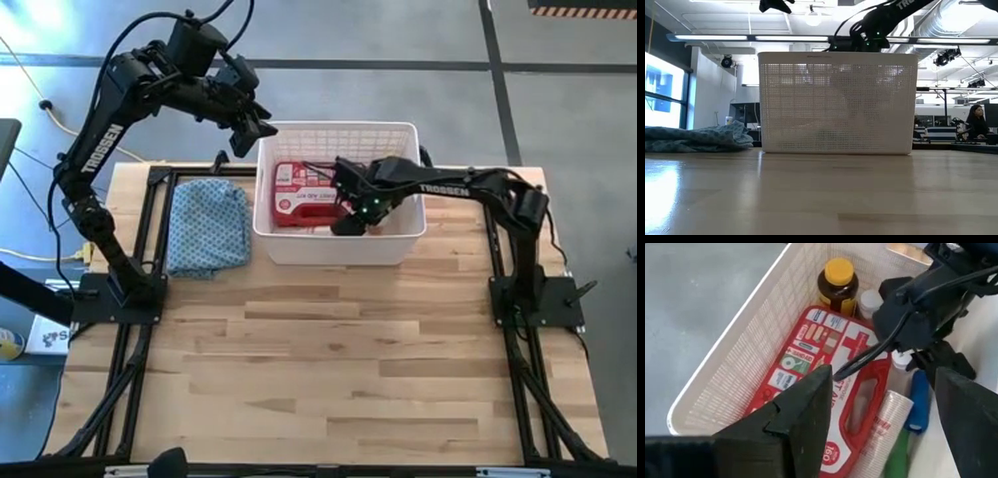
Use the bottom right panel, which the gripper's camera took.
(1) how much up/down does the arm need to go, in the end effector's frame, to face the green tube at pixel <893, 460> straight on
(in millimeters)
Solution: 277 mm down
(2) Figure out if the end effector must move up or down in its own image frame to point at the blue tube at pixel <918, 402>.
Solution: Down
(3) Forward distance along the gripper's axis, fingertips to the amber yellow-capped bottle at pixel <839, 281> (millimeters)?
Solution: 357 mm
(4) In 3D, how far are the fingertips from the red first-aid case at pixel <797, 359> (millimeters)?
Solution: 336 mm
